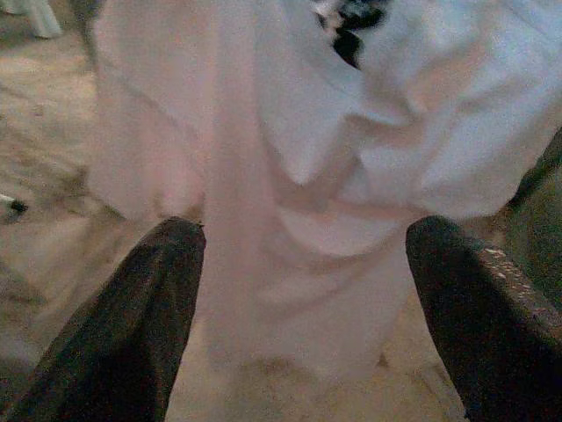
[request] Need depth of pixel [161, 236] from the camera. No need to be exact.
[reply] 8cm
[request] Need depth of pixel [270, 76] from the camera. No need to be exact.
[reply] 29cm
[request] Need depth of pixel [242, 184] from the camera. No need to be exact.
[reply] 37cm
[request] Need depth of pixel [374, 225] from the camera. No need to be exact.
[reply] 34cm
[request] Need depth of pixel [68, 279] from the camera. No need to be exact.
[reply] 83cm
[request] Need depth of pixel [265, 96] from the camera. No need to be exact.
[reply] 30cm
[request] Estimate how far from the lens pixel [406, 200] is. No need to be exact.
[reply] 30cm
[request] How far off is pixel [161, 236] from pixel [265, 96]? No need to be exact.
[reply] 24cm
